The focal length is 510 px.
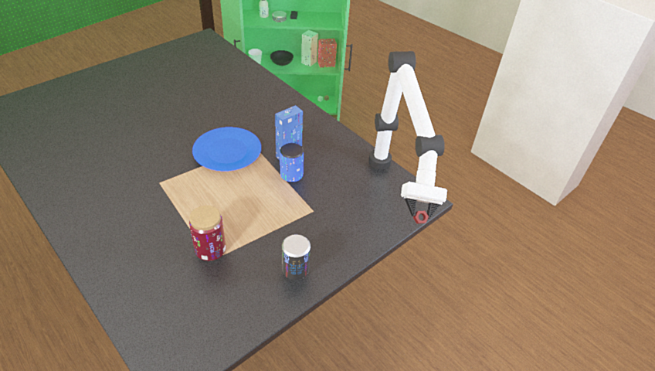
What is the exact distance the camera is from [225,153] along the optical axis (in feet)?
5.638

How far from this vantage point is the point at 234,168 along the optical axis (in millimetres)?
1652

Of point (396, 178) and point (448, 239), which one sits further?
point (448, 239)

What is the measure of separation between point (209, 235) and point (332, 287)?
1.162 feet

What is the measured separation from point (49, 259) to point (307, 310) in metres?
1.731

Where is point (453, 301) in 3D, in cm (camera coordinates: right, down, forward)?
(59.7, 55.3, 241.3)

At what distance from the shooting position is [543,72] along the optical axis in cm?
259.5

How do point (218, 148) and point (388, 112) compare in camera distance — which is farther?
point (218, 148)

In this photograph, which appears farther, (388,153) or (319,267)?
(388,153)

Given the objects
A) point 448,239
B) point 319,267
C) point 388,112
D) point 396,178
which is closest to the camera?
point 319,267

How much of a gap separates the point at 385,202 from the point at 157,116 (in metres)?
0.896

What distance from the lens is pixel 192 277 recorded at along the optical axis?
1.362 m

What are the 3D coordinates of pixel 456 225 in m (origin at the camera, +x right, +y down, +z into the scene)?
(0.700, 0.217, 2.763)

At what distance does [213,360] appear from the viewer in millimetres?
1200

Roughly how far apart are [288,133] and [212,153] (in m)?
0.280

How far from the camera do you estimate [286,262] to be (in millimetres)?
1326

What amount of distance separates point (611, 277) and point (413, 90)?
6.048ft

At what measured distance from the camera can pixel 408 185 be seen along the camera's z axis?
1318 millimetres

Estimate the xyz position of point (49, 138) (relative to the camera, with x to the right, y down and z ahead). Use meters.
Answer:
(-0.947, -0.159, 1.730)

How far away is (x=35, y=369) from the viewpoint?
81.60 inches

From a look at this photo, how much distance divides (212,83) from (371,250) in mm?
1003

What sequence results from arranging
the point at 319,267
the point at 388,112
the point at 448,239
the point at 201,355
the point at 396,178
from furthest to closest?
1. the point at 448,239
2. the point at 396,178
3. the point at 388,112
4. the point at 319,267
5. the point at 201,355

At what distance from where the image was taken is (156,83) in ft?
6.546
